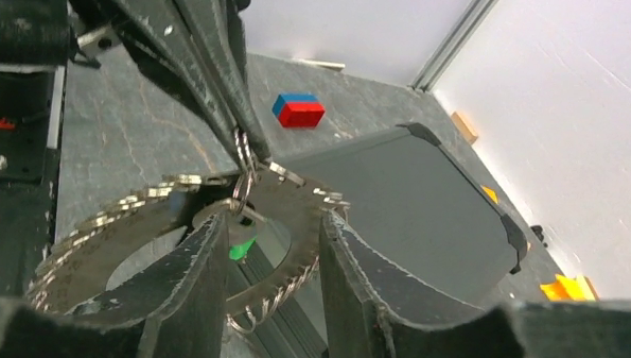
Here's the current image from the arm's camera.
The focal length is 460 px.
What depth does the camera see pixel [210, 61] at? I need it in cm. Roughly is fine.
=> The camera is 15 cm from pixel [210, 61].
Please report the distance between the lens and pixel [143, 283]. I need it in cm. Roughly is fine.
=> Approximately 9 cm.
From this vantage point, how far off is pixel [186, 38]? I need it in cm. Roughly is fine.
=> 15 cm, roughly.
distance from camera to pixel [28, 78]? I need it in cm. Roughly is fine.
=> The camera is 40 cm from pixel [28, 78].
